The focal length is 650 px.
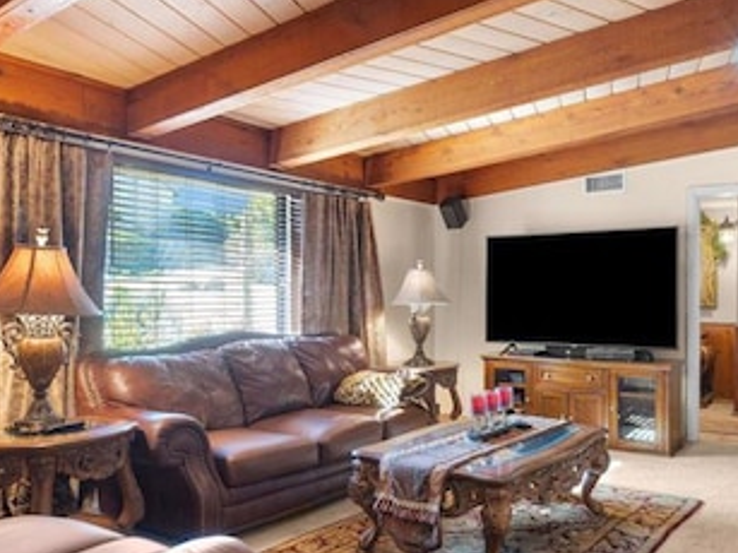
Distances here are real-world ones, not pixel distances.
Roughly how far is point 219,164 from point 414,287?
163cm

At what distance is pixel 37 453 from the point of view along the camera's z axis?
8.87 ft

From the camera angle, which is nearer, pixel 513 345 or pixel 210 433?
pixel 210 433

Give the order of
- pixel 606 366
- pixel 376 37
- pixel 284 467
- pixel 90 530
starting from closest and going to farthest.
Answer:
pixel 90 530 → pixel 376 37 → pixel 284 467 → pixel 606 366

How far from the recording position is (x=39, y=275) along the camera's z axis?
9.73 ft

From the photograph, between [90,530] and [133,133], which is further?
[133,133]

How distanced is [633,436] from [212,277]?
3293 millimetres

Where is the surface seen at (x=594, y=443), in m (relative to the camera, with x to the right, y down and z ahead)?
(1.14, 0.84, 3.10)

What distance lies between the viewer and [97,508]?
3.36 meters

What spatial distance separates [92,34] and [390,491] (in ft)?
7.94

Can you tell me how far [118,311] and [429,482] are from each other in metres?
2.22

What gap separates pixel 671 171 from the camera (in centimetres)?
497

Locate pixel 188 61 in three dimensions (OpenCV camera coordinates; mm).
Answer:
(-865, -1060, 3471)

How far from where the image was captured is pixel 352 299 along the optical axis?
5.16m

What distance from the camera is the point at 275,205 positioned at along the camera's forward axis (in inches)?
191

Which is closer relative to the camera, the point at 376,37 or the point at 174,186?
the point at 376,37

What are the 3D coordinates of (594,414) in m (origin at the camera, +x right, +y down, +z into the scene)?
(1.77, 1.08, 4.84)

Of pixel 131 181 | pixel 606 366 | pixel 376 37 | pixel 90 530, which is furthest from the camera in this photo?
pixel 606 366

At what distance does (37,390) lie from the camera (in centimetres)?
296

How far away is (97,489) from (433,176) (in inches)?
135

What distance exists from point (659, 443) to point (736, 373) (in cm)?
201

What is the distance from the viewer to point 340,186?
511cm

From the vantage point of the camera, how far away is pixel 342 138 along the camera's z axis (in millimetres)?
4301
